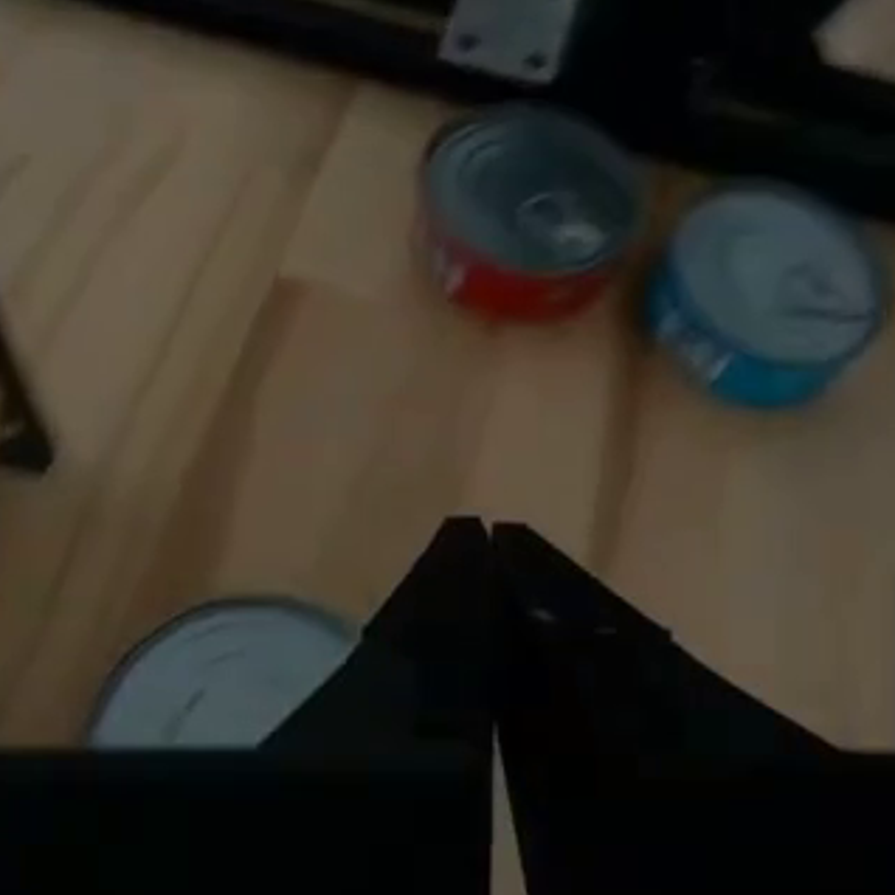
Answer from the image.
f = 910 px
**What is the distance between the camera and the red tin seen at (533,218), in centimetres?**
Approx. 33.7 centimetres

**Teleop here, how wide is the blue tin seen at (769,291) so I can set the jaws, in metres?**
Approx. 0.081 metres

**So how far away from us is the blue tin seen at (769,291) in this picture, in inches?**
Approx. 13.0 inches

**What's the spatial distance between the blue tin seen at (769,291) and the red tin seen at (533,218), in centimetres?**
Approx. 9.0 centimetres

